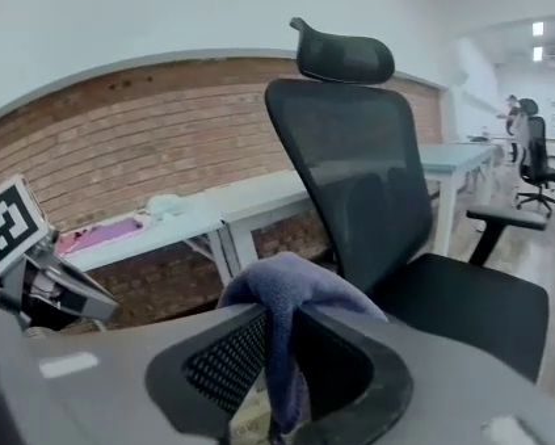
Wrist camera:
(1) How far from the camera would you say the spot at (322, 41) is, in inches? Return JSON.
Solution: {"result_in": 13.6}
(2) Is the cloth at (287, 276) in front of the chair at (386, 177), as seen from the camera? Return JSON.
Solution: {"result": true}
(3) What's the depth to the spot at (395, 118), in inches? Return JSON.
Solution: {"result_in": 18.8}
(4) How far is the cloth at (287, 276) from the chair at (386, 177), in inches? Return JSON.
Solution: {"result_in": 17.9}
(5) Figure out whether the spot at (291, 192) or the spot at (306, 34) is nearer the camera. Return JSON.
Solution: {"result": "spot at (306, 34)"}
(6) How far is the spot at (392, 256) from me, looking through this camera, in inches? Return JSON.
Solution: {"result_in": 18.7}
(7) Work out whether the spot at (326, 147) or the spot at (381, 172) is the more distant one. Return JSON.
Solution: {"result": "spot at (381, 172)"}
